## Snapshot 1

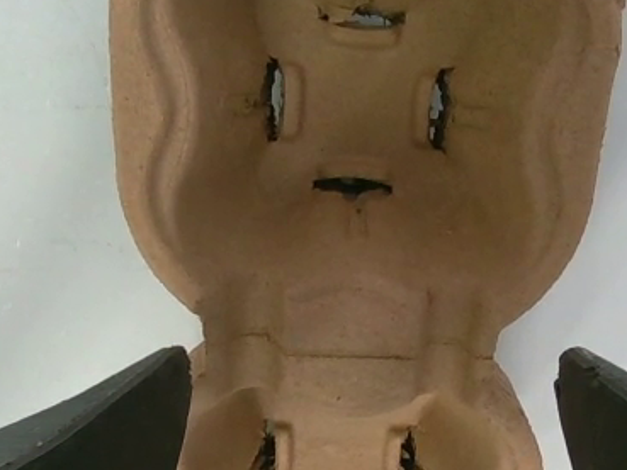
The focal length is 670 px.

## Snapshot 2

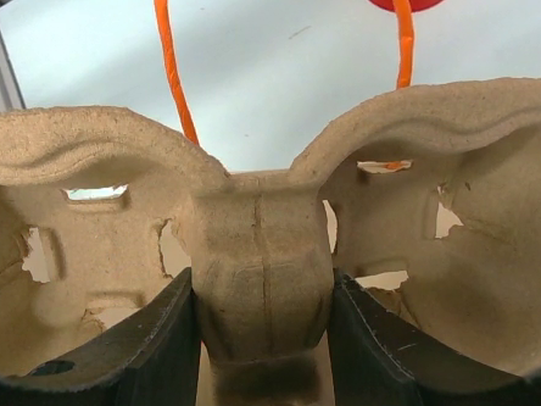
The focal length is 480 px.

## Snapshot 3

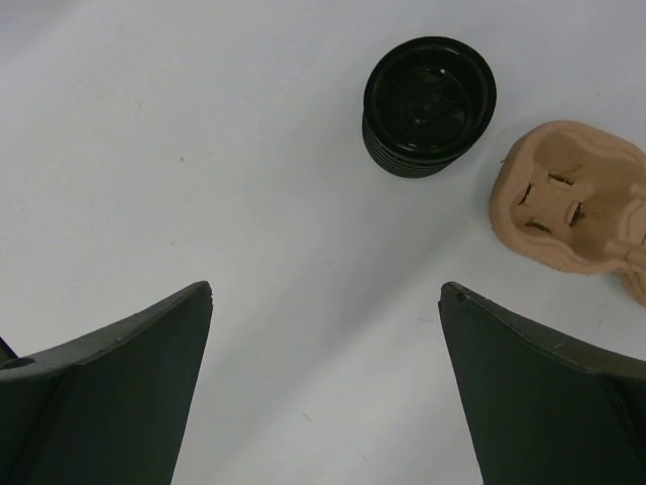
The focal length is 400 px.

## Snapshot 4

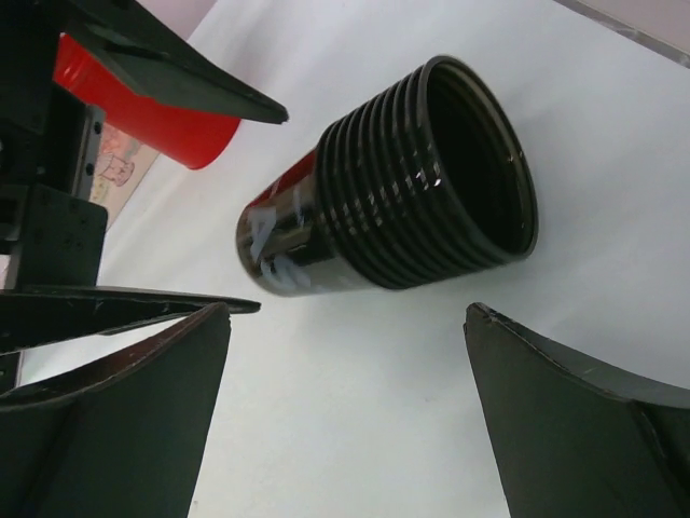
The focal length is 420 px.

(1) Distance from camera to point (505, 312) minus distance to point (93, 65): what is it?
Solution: -13.2 centimeters
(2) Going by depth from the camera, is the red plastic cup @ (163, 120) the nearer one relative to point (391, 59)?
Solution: no
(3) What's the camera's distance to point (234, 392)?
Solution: 29.3 centimeters
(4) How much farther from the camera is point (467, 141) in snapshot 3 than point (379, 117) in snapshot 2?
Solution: 14.5 centimeters
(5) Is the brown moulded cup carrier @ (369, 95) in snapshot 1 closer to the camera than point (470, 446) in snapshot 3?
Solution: yes
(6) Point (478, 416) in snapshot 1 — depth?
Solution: 16.0 centimeters
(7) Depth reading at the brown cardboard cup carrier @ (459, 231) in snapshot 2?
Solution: 17.5 centimeters
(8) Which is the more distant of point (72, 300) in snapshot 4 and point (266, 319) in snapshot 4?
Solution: point (266, 319) in snapshot 4
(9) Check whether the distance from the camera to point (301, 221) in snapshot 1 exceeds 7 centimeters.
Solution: yes
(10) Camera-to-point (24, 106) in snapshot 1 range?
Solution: 21.2 centimeters
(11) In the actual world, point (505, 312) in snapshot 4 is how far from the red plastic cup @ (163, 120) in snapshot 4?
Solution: 34.2 centimeters
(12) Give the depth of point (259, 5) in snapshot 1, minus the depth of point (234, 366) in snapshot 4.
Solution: -13.6 centimeters
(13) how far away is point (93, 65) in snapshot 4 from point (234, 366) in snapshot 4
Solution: 26.2 centimeters
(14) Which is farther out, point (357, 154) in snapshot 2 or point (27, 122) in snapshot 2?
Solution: point (357, 154) in snapshot 2
